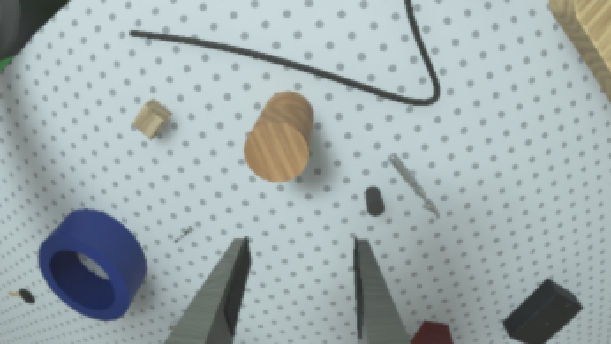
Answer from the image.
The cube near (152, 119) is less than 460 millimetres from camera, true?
yep

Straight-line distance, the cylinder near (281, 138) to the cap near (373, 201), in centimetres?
11

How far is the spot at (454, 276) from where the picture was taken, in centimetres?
35

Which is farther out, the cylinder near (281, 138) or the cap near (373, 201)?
cap

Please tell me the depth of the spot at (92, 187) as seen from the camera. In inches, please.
13

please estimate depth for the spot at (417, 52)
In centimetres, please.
27

